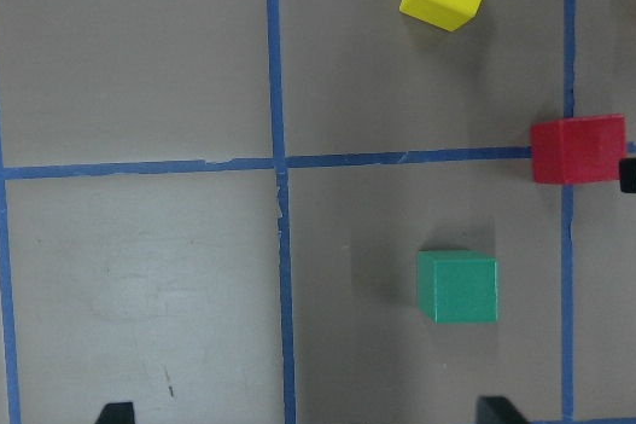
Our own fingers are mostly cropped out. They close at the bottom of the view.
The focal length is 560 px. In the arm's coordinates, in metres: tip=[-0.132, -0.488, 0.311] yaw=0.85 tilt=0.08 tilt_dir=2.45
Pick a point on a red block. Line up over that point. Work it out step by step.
Red block: at (572, 149)
Going straight down, the gripper lands at: (276, 267)
Error right in the picture ≈ 0.222 m
Error up in the picture ≈ 0.091 m
Picture right, in the arm's axes = (cos(yaw), sin(yaw)) = (cos(0.85), sin(0.85)) = (0.660, 0.751)
Picture up, in the arm's axes = (-sin(yaw), cos(yaw)) = (-0.751, 0.660)
Move = error right * picture right + error up * picture up = 0.222 * (0.660, 0.751) + 0.091 * (-0.751, 0.660) = (0.078, 0.227) m
New position = tip + move = (-0.132, -0.488) + (0.078, 0.227) = (-0.054, -0.261) m
Distance to move = sqrt(0.078^2 + 0.227^2) = 0.240 m
Lined up already (within 0.02 m)? 0.240 >= 0.02, so no
